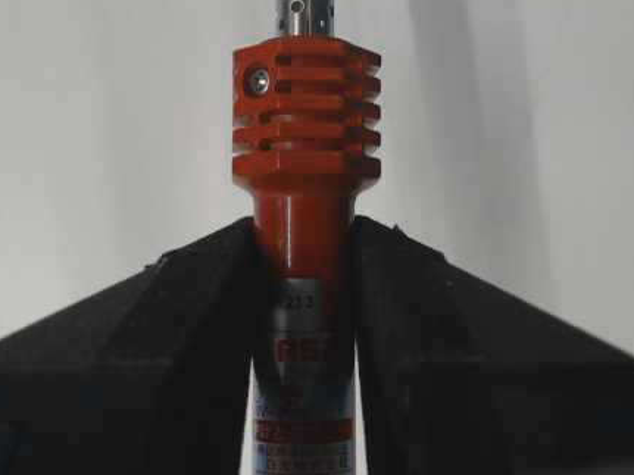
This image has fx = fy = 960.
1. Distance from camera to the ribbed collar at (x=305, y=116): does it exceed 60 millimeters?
Yes.
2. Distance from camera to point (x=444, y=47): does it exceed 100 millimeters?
Yes.
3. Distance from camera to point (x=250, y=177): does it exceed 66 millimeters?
Yes.
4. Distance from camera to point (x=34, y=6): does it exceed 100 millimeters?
Yes.
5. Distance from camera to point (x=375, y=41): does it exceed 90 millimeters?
Yes.
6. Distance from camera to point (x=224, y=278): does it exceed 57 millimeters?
Yes.
